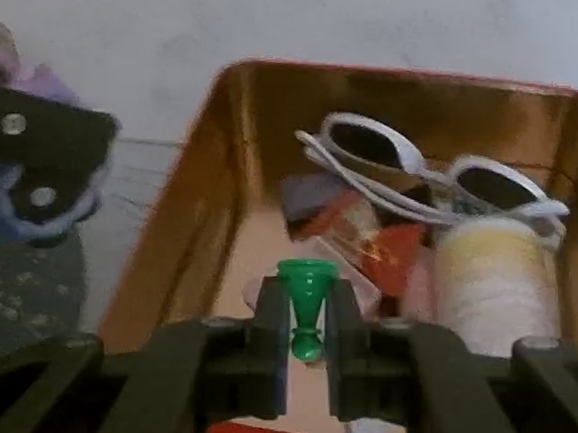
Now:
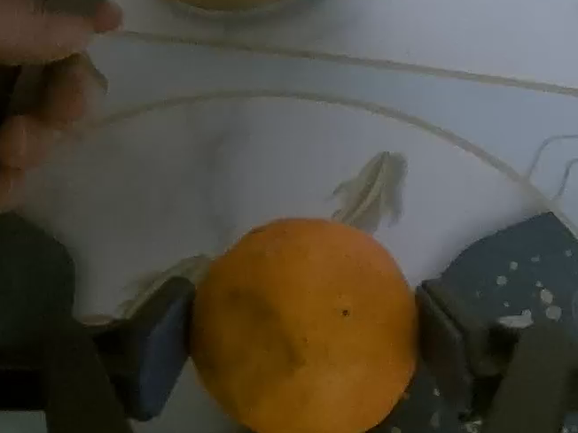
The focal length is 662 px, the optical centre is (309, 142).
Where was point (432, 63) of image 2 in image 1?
hidden
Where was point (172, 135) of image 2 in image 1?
out of view
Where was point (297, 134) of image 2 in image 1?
out of view
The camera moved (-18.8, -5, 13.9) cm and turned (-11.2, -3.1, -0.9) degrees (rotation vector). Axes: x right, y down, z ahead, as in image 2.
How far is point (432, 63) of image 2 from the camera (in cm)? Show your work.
In image 1: hidden, so can't triangulate
Estimated depth ≈ 23.8 cm
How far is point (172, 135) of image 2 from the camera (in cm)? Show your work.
In image 1: out of view, so can't triangulate
Estimated depth ≈ 22.4 cm
